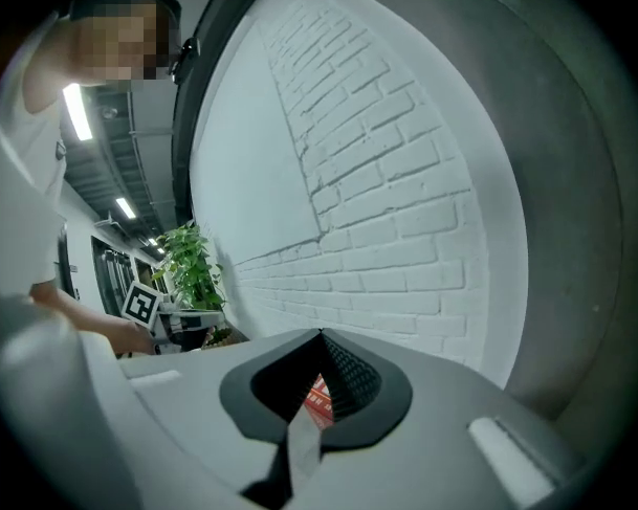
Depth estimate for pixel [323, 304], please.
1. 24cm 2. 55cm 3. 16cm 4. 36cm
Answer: 2
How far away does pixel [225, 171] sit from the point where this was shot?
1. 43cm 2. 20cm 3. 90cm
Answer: 3
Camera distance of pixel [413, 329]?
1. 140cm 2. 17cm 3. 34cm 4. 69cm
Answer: 3
